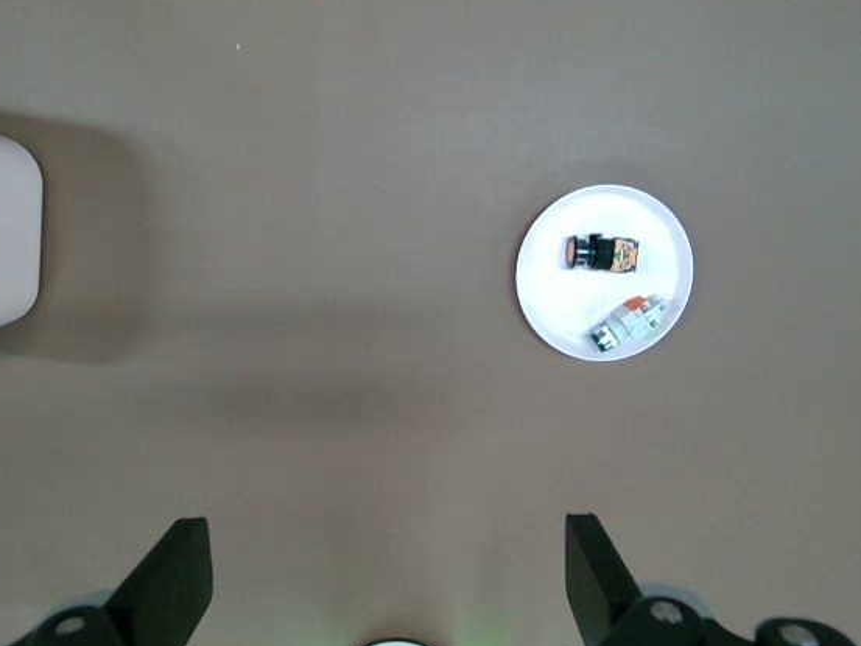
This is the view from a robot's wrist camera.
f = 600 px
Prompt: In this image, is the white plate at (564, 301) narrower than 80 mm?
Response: Nope

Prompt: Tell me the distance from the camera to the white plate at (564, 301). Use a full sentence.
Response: Measured from the camera, the white plate at (564, 301) is 644 mm away.

